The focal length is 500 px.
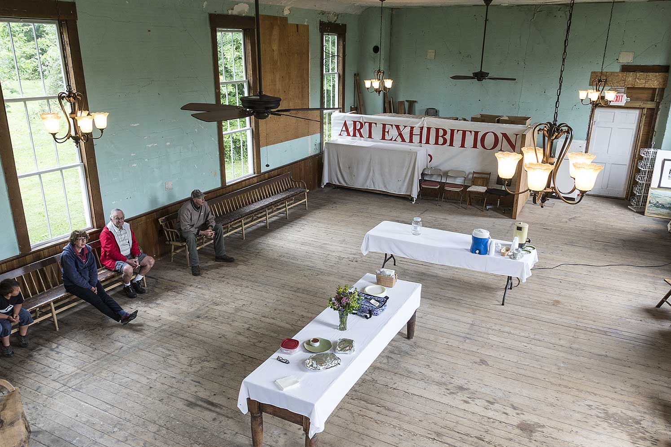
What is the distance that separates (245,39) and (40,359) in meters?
6.40

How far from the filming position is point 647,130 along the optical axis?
1147 centimetres

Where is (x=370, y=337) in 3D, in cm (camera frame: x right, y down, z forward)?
(31, 103, 452)

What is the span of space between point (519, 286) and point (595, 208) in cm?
509

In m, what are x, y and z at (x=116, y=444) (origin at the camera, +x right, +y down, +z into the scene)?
(-1.85, 1.87, 4.22)

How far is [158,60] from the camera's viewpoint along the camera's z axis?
7.48m

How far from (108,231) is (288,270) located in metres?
2.59

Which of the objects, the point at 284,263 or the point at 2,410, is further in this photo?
the point at 284,263

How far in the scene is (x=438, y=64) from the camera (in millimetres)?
13440

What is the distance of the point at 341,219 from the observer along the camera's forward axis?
10.1 meters

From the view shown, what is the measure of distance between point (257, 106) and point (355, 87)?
32.1 feet

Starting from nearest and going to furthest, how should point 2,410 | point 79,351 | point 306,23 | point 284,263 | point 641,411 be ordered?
point 2,410 → point 641,411 → point 79,351 → point 284,263 → point 306,23

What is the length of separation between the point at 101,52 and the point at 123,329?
142 inches

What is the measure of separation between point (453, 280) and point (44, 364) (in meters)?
5.33

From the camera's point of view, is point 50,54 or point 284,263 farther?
point 284,263

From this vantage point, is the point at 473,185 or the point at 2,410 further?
the point at 473,185

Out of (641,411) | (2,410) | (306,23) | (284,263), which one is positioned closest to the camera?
(2,410)

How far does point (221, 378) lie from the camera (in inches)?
201

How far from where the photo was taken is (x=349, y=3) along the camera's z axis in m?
11.6

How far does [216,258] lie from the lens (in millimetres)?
8024

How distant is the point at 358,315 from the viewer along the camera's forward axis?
193 inches

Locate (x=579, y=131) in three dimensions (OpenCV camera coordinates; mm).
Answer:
(5865, -2195, 12081)

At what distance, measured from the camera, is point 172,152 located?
7.99 m
